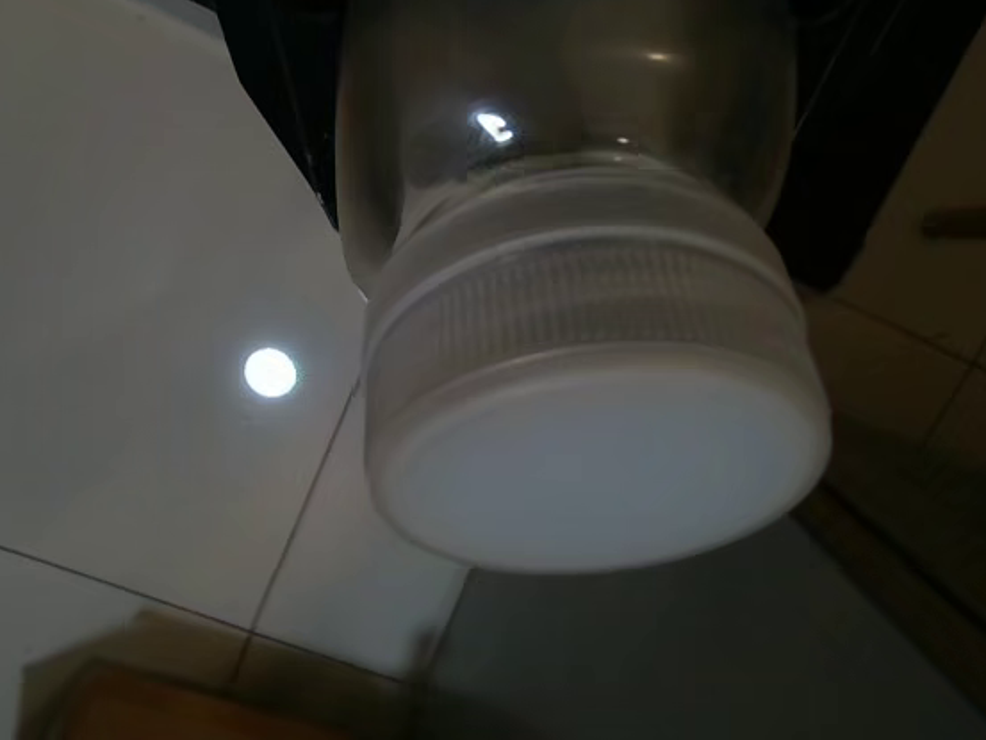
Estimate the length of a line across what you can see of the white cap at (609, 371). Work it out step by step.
True span ≈ 4.0 cm
Opposite edges: (368, 398), (806, 349)
Span in the image = √((806 − 368)² + (398 − 349)²) = 441 px
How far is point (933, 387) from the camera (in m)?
0.891
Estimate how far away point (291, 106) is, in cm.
7.7
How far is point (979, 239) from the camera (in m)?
0.968
